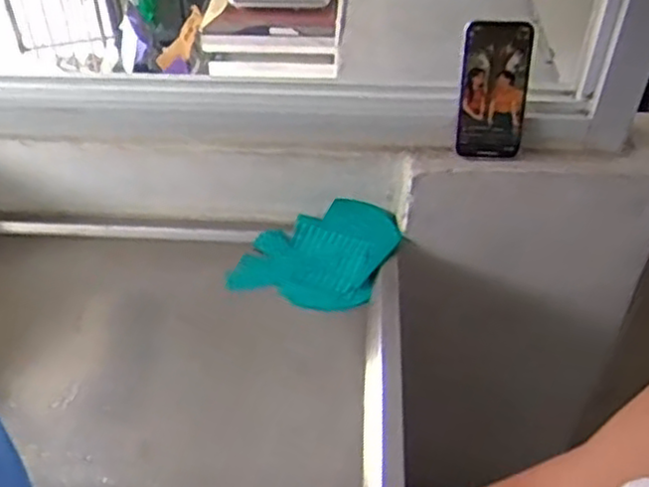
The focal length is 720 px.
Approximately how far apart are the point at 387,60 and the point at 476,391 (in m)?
0.50

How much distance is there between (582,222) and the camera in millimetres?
794

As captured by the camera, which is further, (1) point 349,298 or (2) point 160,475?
(1) point 349,298

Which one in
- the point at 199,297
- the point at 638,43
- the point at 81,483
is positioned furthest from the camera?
the point at 199,297

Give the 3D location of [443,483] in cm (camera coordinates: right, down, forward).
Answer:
(19.6, 39.4, 117.5)

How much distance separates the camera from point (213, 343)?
2.524 ft

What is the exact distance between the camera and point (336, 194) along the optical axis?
83.3 cm

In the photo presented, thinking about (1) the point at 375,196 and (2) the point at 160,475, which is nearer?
(2) the point at 160,475

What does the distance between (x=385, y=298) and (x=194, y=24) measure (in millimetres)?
1480

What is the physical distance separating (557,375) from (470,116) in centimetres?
41.9

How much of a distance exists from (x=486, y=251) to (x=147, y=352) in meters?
0.40

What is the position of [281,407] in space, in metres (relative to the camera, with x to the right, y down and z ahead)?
(-0.042, 0.163, 0.708)

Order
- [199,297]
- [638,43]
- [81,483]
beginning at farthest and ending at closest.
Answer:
[199,297]
[638,43]
[81,483]

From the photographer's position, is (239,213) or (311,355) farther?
(239,213)

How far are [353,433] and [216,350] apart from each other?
180mm

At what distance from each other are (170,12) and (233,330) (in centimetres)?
174.9

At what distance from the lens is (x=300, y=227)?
0.85 meters

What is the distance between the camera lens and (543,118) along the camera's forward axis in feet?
2.50

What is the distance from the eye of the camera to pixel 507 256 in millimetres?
837

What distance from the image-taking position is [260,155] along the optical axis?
0.80 meters

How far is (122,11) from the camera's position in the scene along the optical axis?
2215mm

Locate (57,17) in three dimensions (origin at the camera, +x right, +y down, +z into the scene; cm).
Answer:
(-98.0, -82.9, 261.5)

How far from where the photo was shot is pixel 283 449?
669 mm
